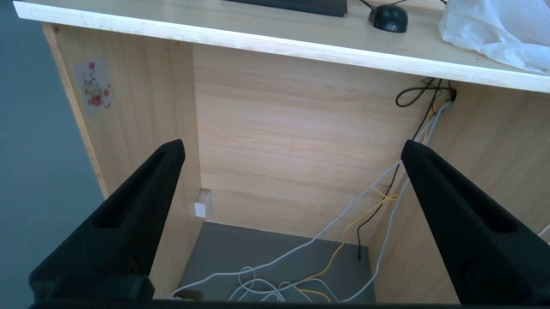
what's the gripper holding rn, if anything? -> nothing
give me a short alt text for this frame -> Loose cables under a wooden desk
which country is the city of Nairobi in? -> Nairobi is in Kenya.
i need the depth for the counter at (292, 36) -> Approx. 31.6 centimetres.
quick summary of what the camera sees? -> A light wood desk seen from the front, with white, yellow and black cables hanging down to the grey floor underneath and a black mouse on top.
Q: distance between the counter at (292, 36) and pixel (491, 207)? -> Approx. 28.1 centimetres.
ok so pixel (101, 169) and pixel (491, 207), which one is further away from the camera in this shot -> Pixel (101, 169).
